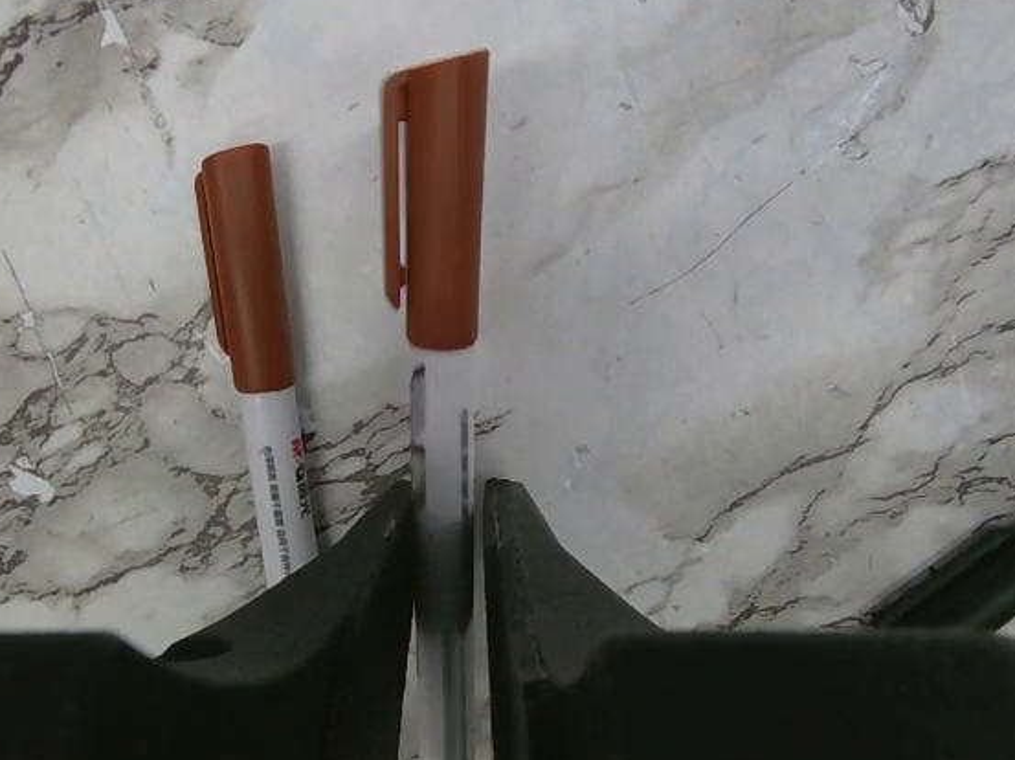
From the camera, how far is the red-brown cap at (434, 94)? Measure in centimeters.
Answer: 13.0 centimeters
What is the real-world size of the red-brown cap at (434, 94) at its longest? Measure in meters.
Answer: 0.047 meters
